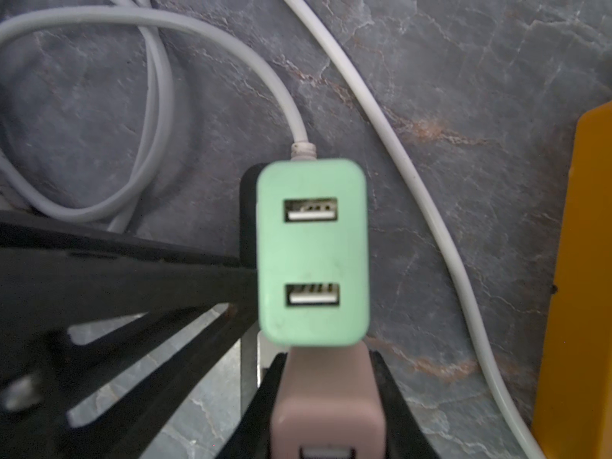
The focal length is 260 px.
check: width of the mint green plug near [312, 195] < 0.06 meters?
Yes.

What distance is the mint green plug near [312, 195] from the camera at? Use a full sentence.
Measured from the camera, the mint green plug near [312, 195] is 5.8 centimeters away.

